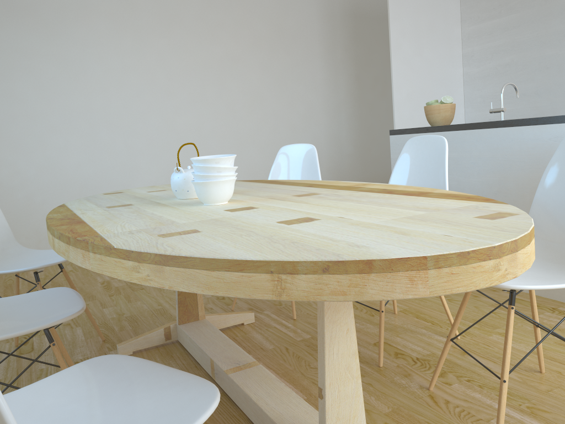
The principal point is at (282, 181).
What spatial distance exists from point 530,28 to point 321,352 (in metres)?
4.25

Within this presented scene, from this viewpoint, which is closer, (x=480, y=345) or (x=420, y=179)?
(x=480, y=345)

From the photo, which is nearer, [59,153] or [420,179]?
[420,179]

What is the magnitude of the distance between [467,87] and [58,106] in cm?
404

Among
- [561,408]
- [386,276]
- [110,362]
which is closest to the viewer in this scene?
[386,276]

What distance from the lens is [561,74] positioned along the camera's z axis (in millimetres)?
4203

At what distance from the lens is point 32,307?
154cm

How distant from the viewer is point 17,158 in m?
4.36

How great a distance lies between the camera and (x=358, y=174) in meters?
6.18

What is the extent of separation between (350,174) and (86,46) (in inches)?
131

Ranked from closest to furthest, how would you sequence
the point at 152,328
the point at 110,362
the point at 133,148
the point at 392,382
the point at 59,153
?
the point at 110,362 < the point at 392,382 < the point at 152,328 < the point at 59,153 < the point at 133,148

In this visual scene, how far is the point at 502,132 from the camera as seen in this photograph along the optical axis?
2.71 m

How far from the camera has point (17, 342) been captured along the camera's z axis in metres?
2.43

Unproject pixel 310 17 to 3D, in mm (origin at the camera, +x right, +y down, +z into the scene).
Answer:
(336, -1934, 5769)

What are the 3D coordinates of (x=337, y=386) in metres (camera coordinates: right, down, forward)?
(0.14, 0.51, 1.21)

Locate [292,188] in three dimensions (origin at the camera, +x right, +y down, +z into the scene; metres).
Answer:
(0.04, 0.03, 1.96)

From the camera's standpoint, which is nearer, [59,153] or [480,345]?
[480,345]

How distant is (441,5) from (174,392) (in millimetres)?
4896

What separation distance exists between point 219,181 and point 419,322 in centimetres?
137

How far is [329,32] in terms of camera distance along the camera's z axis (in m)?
5.90

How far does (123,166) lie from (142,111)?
1.91ft

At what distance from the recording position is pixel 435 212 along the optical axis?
113 cm

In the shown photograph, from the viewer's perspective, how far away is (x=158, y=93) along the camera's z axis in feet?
16.2
